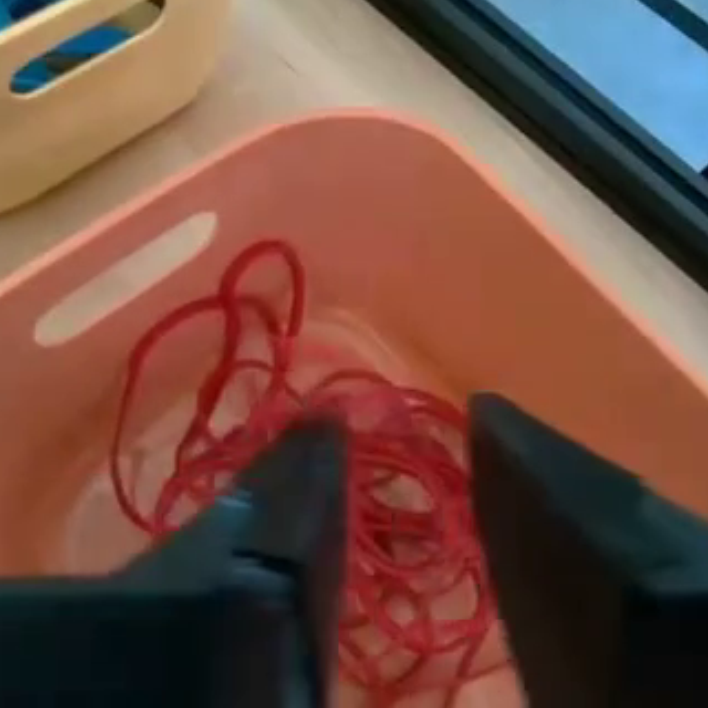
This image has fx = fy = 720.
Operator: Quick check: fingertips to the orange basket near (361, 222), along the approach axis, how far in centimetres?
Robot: 8.8 centimeters
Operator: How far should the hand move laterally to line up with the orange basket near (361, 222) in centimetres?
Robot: left by 0.4 centimeters
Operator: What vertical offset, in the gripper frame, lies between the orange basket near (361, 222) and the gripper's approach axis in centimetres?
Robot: up by 1.0 centimeters
